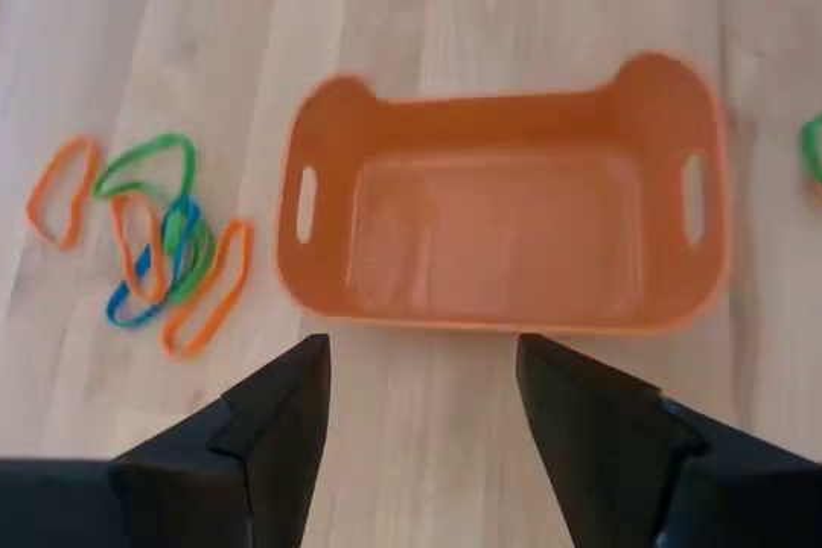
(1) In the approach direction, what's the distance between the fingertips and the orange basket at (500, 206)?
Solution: Around 130 millimeters to go.
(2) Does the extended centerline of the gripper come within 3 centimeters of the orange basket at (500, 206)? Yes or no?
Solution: No
